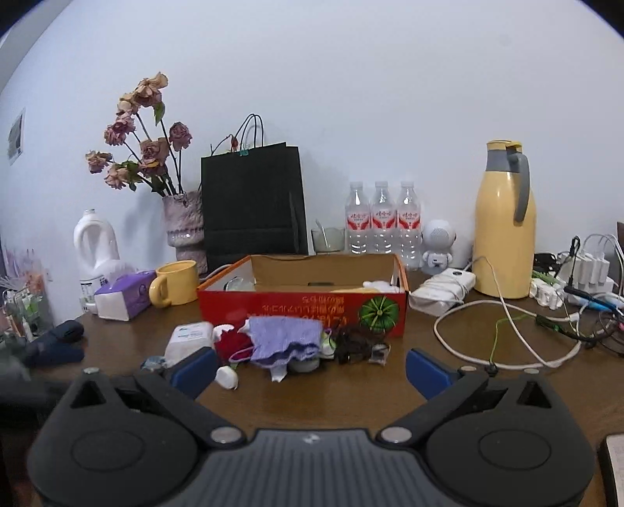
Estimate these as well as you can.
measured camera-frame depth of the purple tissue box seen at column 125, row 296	19.4 in
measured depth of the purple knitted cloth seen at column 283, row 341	12.2 in
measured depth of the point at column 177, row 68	27.0 in
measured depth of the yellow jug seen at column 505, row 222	17.8 in
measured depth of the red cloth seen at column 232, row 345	14.6 in
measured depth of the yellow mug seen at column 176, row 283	22.3 in
